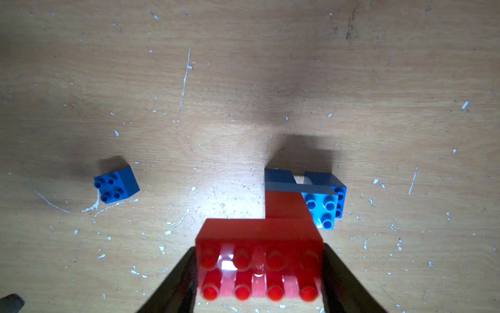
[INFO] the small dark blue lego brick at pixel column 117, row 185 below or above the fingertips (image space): above
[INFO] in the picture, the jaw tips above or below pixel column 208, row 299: above
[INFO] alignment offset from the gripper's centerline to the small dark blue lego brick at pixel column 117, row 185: 6 inches left, 1 inch down
